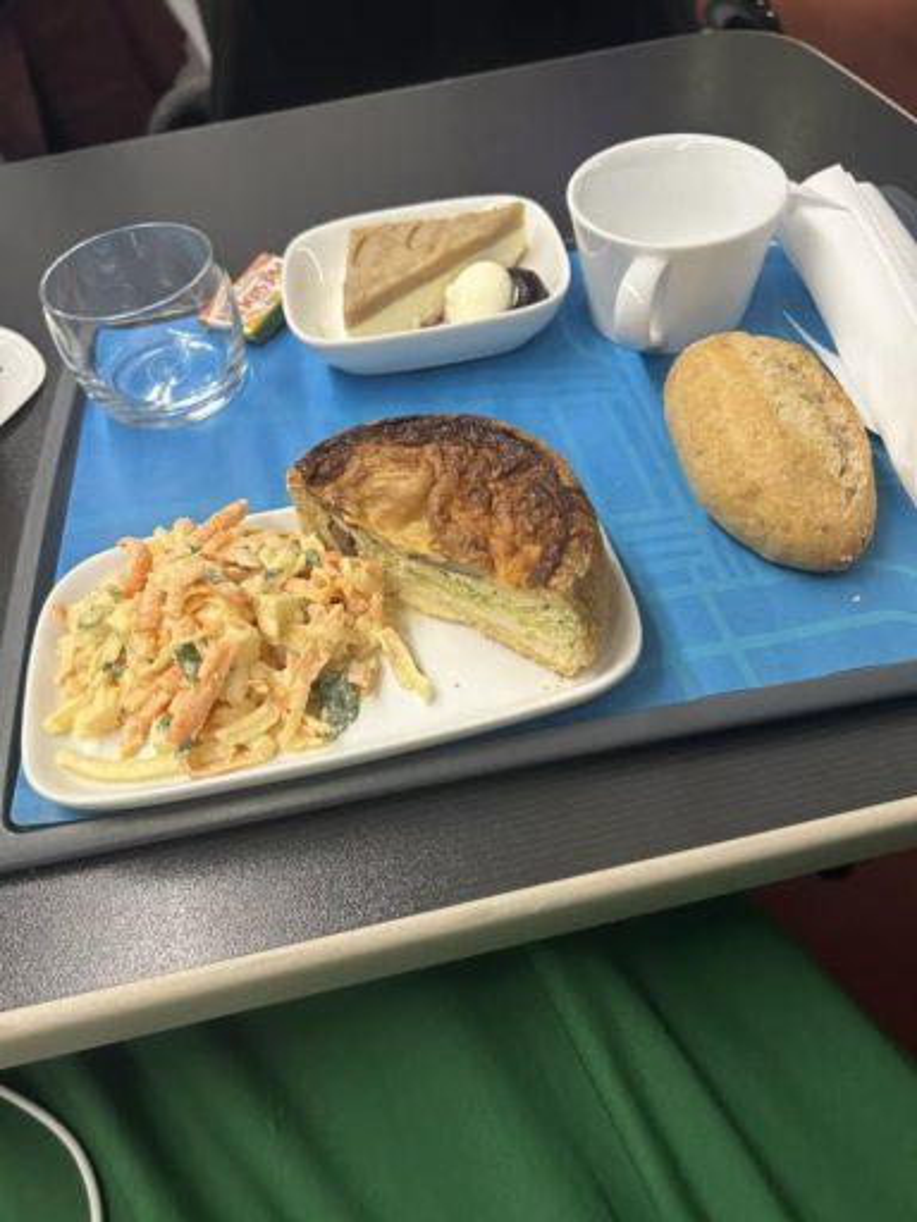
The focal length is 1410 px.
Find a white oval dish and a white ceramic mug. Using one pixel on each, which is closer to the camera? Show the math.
White oval dish: pixel (380, 719), depth ≈ 44.2 cm
White ceramic mug: pixel (674, 235), depth ≈ 56.1 cm
Depths: 44.2 < 56.1
Closer: white oval dish
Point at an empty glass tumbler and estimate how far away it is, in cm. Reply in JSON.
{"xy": [146, 323], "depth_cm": 56.4}
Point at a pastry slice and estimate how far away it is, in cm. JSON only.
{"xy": [466, 528], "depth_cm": 45.9}
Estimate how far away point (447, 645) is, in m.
0.463
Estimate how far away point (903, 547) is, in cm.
47.0
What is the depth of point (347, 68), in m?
0.732
